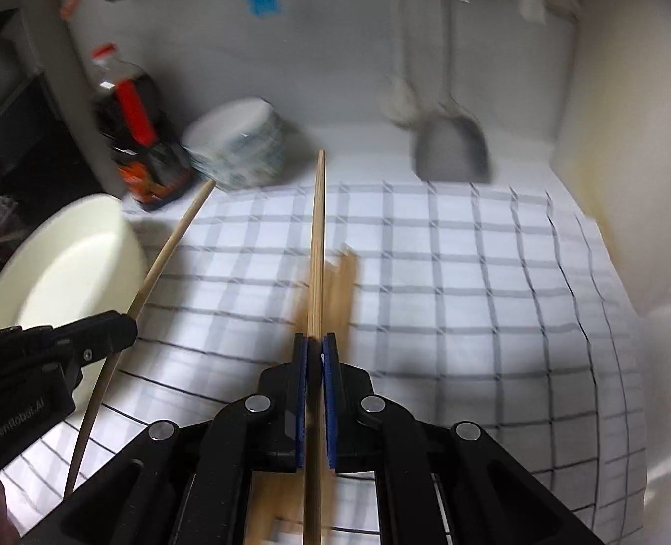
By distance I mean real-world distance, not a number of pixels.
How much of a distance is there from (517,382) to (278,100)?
0.426 meters

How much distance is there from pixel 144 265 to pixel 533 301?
0.400 metres

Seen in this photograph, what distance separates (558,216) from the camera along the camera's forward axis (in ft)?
0.906

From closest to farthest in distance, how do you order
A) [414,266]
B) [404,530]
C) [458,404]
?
[404,530], [458,404], [414,266]

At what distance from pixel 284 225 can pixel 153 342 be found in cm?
18.1

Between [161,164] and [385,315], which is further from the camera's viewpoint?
[161,164]

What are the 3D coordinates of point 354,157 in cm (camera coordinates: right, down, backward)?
(2.9, -16.4, -41.5)

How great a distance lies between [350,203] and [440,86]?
20.7cm

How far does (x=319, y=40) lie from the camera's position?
0.300 metres

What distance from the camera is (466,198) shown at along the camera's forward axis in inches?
11.75

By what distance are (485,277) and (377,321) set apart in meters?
0.111

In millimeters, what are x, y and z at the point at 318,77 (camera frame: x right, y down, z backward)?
(-18, -256, -341)

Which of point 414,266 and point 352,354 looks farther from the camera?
point 414,266

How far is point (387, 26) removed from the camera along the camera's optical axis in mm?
276

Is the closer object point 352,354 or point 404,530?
point 404,530

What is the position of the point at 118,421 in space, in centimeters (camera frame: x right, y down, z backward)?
(-18.9, 13.4, -19.6)

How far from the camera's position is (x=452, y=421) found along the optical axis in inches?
7.39

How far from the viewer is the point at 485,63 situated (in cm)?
29.2

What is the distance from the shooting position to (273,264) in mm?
296

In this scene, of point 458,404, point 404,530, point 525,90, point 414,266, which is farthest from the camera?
point 525,90

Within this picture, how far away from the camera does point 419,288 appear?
261mm

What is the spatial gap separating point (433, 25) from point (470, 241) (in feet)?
0.873

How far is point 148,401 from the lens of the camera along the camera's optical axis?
21.1 cm
